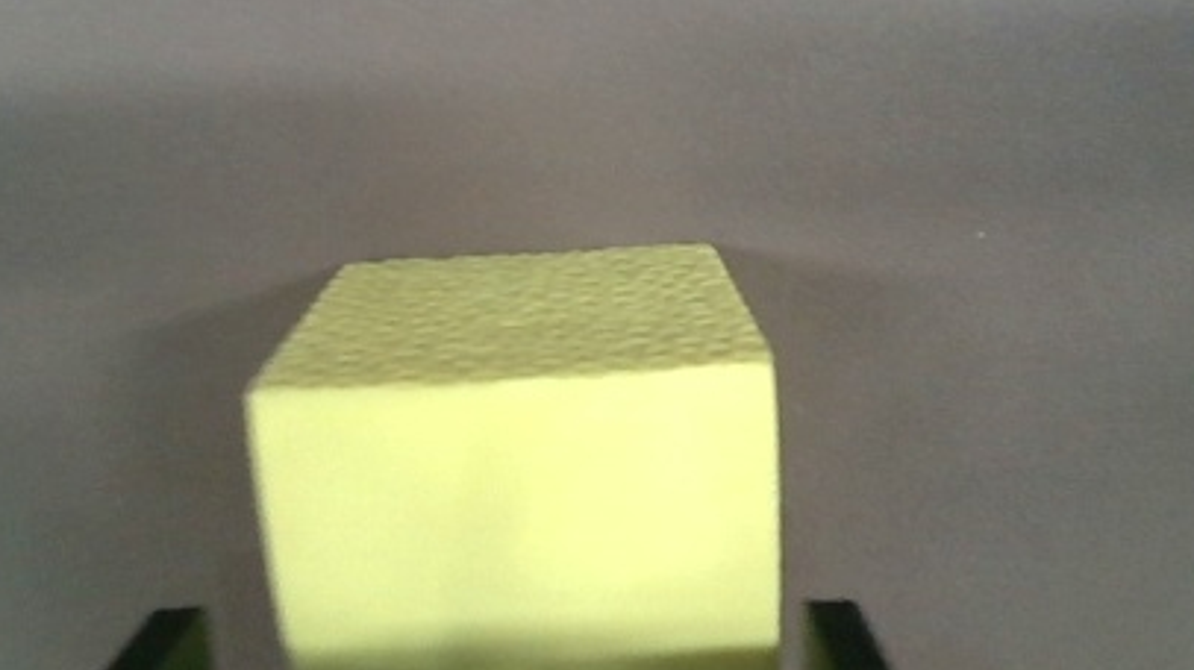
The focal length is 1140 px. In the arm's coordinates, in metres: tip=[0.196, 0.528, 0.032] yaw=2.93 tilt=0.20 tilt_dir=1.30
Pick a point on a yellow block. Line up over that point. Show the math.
Yellow block: at (516, 459)
Going straight down, the gripper lands at: (511, 630)
Gap right in the picture ~ 0.004 m
Gap up in the picture ~ 0.043 m
Picture right, in the arm's axes = (cos(yaw), sin(yaw)) = (cos(2.93), sin(2.93)) = (-0.978, 0.210)
Picture up, in the arm's axes = (-sin(yaw), cos(yaw)) = (-0.210, -0.978)
Move = gap right * picture right + gap up * picture up = 0.004 * (-0.978, 0.210) + 0.043 * (-0.210, -0.978) = (-0.013, -0.041) m
Goal = tip + move = (0.196, 0.528) + (-0.013, -0.041) = (0.183, 0.487) m
Distance to move = sqrt((-0.013)**2 + (-0.041)**2) = 0.043 m
Lined up before moving (within 0.02 m)? 0.043 >= 0.02, so no
